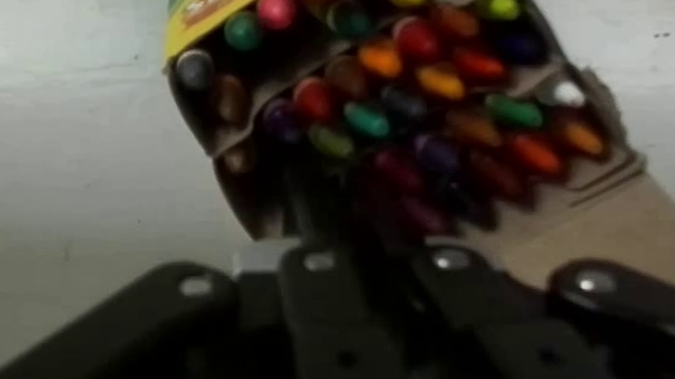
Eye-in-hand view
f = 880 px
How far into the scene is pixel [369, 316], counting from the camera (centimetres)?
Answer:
The camera is 11 cm from pixel [369, 316].
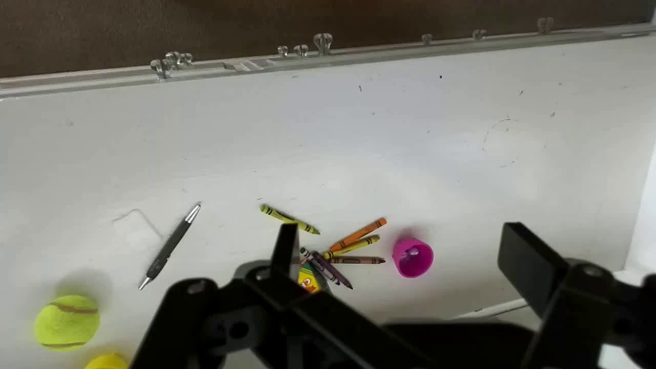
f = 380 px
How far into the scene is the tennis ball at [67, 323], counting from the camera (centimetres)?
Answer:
The camera is 42 cm from the tennis ball at [67, 323].
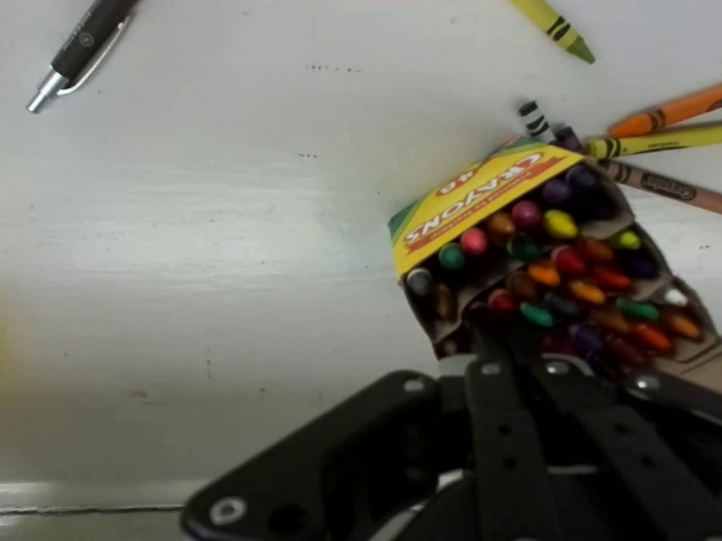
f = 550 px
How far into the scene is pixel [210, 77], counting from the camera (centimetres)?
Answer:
The camera is 25 cm from pixel [210, 77].
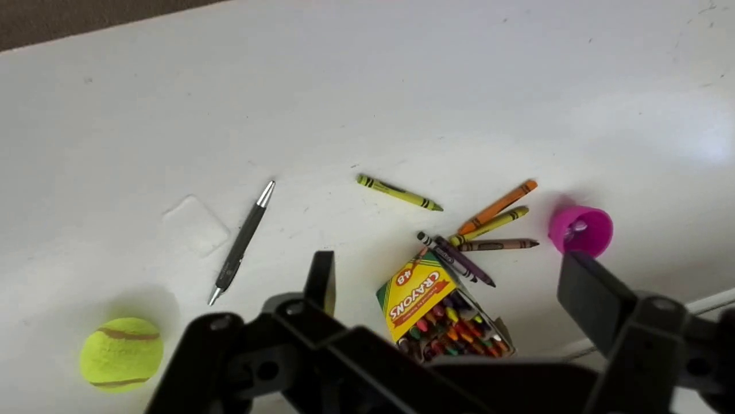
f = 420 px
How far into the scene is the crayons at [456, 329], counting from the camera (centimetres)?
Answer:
The camera is 35 cm from the crayons at [456, 329].
